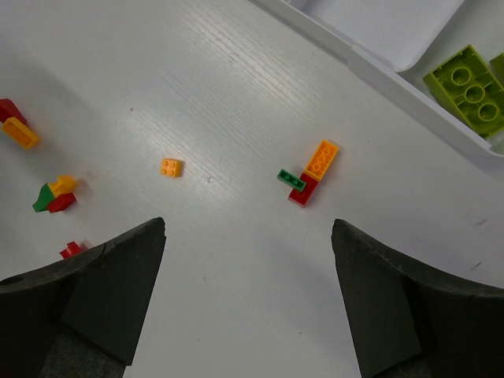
**In the picture, do the jaws of the gripper sit to the left or to the right of the small orange brick near 170,165?**
Right.

**Imagine someone sliding the small orange brick near 170,165 over to the white tray near 380,37. Right or left, in the image?**
Right.

**Is the white tray near 380,37 located up or down from the small orange brick near 170,165, as seen in the picture?**
Up.

